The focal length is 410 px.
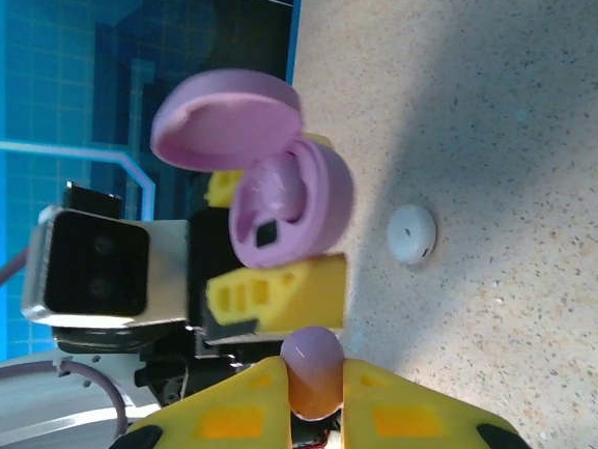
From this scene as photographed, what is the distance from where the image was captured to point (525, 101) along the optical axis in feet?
0.819

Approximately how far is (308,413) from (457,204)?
0.250 meters

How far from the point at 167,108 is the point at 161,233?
3.52 inches

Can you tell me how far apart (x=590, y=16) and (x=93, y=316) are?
0.287m

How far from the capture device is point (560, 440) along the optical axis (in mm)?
215

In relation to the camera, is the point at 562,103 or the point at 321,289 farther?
the point at 562,103

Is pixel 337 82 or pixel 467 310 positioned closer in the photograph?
pixel 467 310

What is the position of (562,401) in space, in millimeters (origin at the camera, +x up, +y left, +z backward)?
(-98, -145, -215)

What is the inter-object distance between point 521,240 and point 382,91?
22.2 centimetres

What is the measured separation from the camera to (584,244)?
210 mm

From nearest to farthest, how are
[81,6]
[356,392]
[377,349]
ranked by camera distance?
[356,392]
[377,349]
[81,6]

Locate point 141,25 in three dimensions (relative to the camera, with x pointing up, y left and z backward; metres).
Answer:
(0.308, 0.243, -0.635)

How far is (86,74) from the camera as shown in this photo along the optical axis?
2.035ft

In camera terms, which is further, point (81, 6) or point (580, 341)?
point (81, 6)

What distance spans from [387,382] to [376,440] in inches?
0.77

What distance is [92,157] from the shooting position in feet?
2.104

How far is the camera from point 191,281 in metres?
0.189

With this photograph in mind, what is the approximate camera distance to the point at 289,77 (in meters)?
0.701

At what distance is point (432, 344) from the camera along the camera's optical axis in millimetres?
316

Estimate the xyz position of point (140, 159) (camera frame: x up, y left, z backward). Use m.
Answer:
(0.106, 0.257, -0.666)

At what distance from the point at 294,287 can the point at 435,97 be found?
0.858ft

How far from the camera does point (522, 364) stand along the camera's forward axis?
24.0cm

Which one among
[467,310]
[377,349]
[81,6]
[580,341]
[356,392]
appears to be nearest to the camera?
[356,392]
